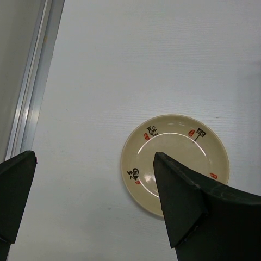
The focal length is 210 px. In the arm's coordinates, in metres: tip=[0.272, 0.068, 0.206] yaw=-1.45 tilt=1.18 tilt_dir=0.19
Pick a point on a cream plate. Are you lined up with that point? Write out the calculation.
Cream plate: at (181, 144)
Where the gripper would land if lowered vertically: (121, 178)
Offset right in the picture ~ 0.094 m
Offset up in the picture ~ 0.050 m
Picture right, in the arm's axes = (cos(yaw), sin(yaw)) = (cos(-1.45), sin(-1.45)) = (0.121, -0.993)
Picture up, in the arm's axes = (-sin(yaw), cos(yaw)) = (0.993, 0.121)
Move = offset right * picture right + offset up * picture up = 0.094 * (0.121, -0.993) + 0.050 * (0.993, 0.121) = (0.061, -0.087) m
New position = tip + move = (0.272, 0.068) + (0.061, -0.087) = (0.333, -0.019) m
Distance to move = sqrt(0.061**2 + (-0.087)**2) = 0.106 m
Lined up (within 0.02 m)? 0.106 >= 0.02, so no
